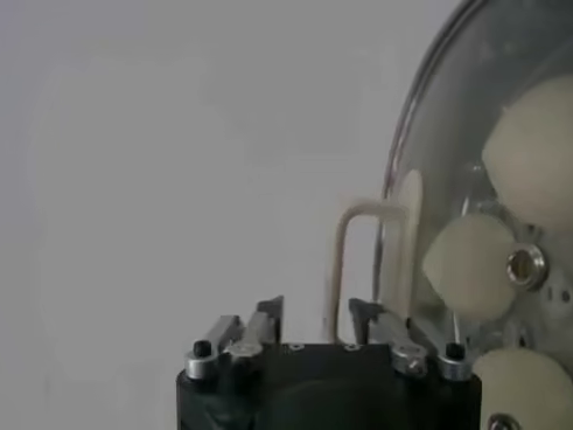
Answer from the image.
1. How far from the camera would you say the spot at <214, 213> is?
Roughly 53 cm
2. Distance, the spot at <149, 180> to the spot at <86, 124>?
Roughly 12 cm
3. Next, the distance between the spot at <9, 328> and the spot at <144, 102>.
Roughly 37 cm
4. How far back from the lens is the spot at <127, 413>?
Roughly 54 cm
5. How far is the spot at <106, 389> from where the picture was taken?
Roughly 54 cm
